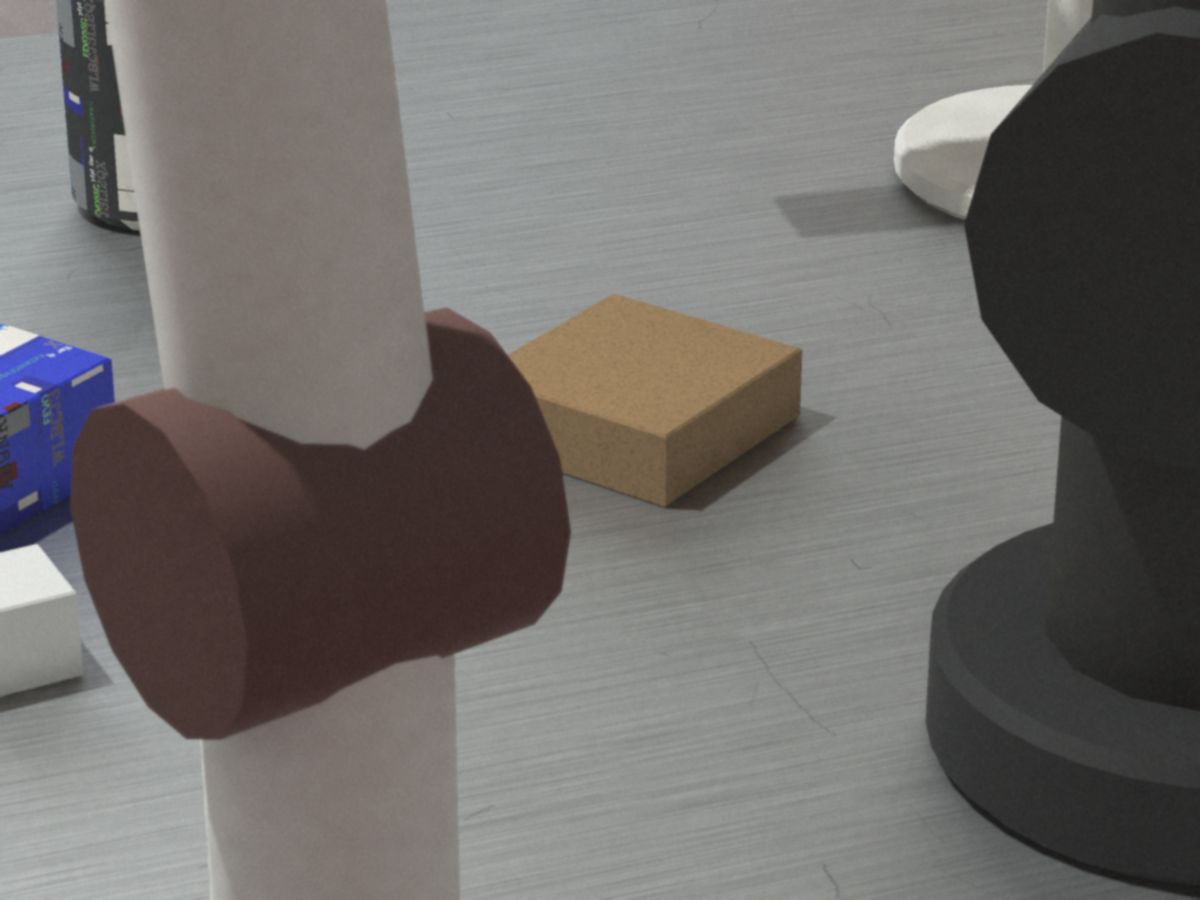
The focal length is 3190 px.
lens-to-spot at pixel column 843, row 166 distance: 1.216 metres
the box located at column 657, row 395 to the spot at pixel column 597, row 304 dist: 0.070 metres
depth at the box located at column 657, row 395: 0.983 metres
depth of the spot at pixel column 926, row 423: 1.022 metres
depth to the spot at pixel column 677, row 341: 1.018 metres
the spot at pixel column 648, row 403 distance to camera: 0.978 metres
Euclidean distance the spot at pixel column 926, row 423 to the spot at pixel column 1152, row 487: 0.246 metres
